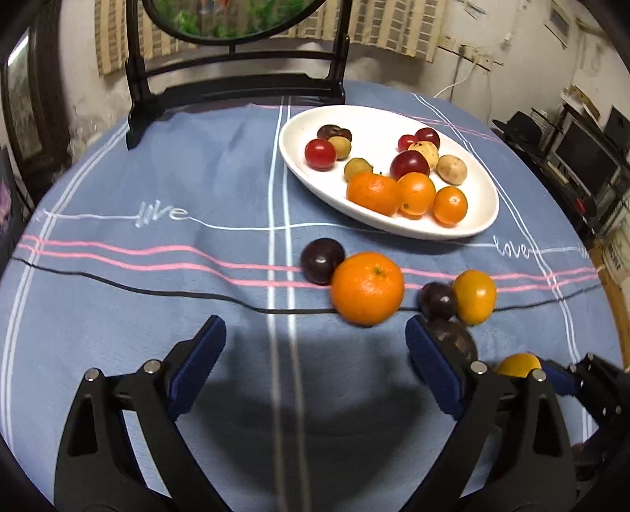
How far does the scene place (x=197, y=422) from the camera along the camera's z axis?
0.330ft

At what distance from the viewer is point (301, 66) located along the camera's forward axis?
787 millimetres

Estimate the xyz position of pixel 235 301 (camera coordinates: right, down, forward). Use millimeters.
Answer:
(-51, 33, 147)

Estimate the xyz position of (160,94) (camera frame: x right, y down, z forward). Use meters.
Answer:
(-0.263, -0.265, 0.286)

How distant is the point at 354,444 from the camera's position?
0.104 metres

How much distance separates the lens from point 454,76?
770mm

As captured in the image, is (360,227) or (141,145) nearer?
(360,227)

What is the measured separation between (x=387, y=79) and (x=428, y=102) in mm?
570

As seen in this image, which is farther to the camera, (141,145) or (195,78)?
(195,78)

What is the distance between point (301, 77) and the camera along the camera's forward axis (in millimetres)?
321

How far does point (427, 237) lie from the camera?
0.172 metres

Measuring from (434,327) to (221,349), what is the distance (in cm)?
12.4

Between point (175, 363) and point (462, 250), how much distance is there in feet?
0.759

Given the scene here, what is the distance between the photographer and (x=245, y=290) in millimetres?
158

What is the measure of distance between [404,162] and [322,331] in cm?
16.9

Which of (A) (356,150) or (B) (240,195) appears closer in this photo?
(B) (240,195)

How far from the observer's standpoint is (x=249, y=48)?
26.49 inches

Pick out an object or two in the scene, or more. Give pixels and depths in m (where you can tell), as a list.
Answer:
- small dark fruit (436, 301): 0.143 m
- white plate (478, 226): 0.177 m
- dark plum (322, 260): 0.157 m
- orange-yellow fruit (475, 295): 0.140 m
- yellow-orange fruit (517, 364)
- dark wrinkled fruit (452, 340)
